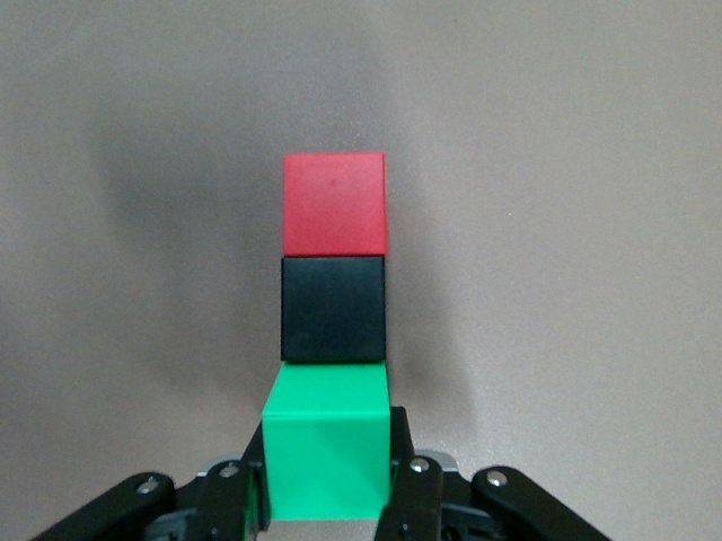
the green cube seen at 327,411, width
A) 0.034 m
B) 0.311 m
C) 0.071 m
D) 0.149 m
A) 0.034 m
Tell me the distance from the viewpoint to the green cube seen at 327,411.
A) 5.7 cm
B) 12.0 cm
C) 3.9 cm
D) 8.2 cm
B) 12.0 cm
